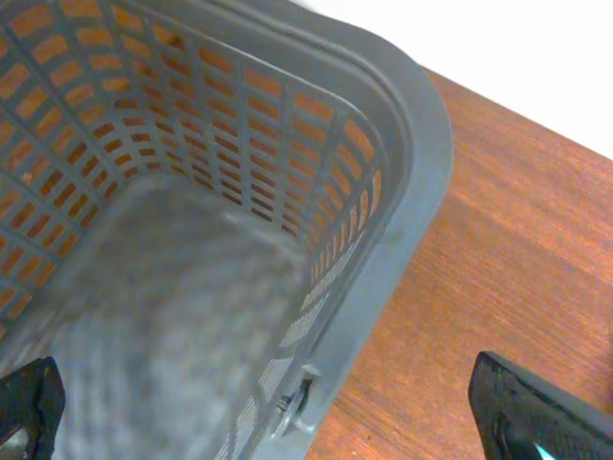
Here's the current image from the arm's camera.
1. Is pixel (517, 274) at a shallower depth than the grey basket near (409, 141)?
No
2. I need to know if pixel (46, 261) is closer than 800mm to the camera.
Yes
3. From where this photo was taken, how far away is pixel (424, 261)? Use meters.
About 0.470m
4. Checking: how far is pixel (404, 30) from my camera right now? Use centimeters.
About 54.1cm
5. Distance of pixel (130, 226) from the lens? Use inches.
About 16.8in
